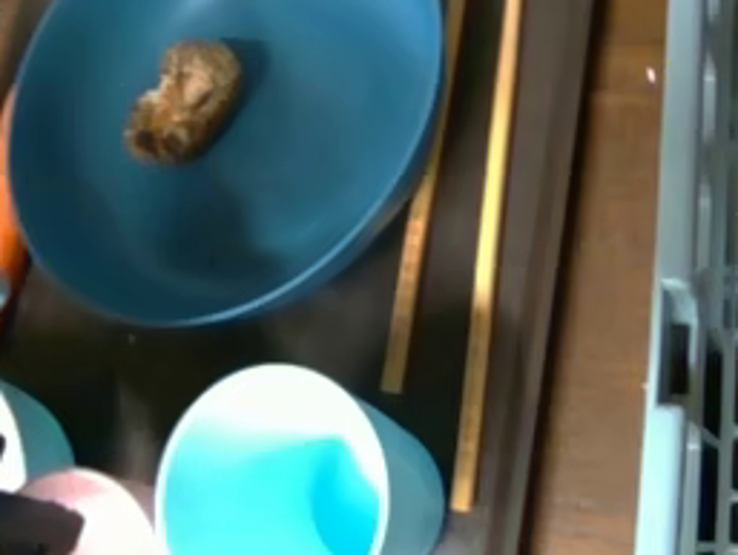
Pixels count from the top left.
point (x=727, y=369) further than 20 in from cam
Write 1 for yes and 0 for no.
0
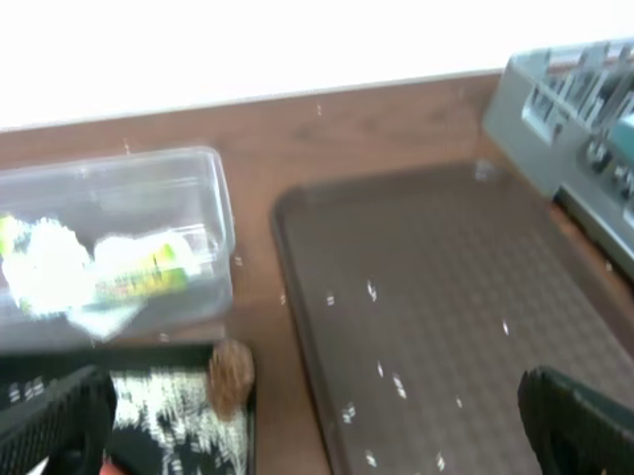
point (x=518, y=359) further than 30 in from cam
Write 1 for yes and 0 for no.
0
